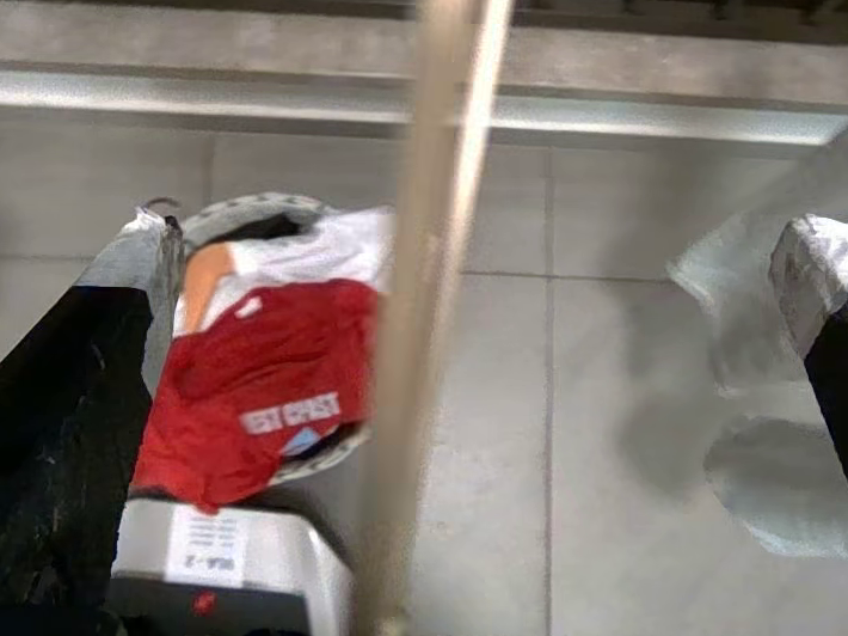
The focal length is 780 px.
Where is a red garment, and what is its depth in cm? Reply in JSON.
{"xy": [264, 378], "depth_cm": 92.0}
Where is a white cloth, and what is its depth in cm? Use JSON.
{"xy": [338, 249], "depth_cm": 96.8}
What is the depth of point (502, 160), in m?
1.325
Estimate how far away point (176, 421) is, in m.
0.911
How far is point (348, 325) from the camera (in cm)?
89.4
